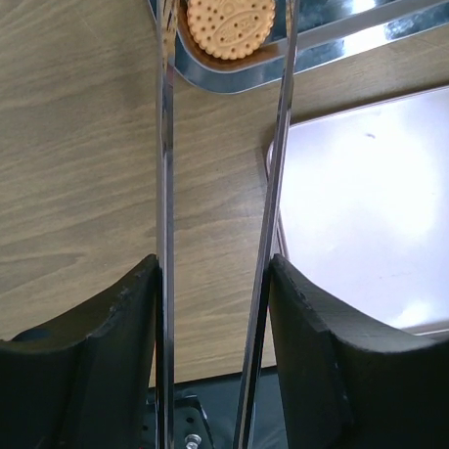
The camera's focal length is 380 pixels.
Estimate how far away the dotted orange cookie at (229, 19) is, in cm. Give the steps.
Actual span ~ 4.7 cm
Endpoints: (188, 19), (273, 19)
Span in the image = 273 - 188 = 85 px
Depth = focal length * actual span / span in the image = 380 * 4.7 / 85 = 21.0 cm
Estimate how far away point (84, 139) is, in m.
0.248
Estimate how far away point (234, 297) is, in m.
0.286
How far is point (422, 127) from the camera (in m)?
0.239
